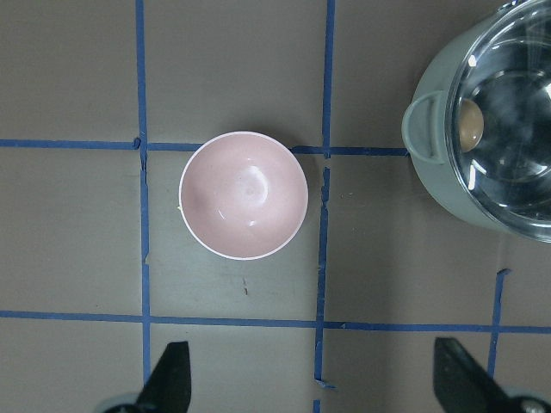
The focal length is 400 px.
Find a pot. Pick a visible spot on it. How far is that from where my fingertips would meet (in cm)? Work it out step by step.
Where the fingertips would meet: at (308, 350), depth ≈ 16.0 cm
Pot: at (429, 164), depth ≈ 43.4 cm
Ahead = object depth - fingertip depth = 43.4 - 16.0 = 27.4 cm
Right of the fingertips ≈ 15.2 cm
Down from the fingertips ≈ -10.3 cm
Straight-line distance = √(ahead² + right² + down²) = √(27.4² + 15.2² + (-10.3)²) = 33.0 cm
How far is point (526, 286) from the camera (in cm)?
53.1
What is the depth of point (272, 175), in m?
0.50
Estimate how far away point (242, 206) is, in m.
0.51
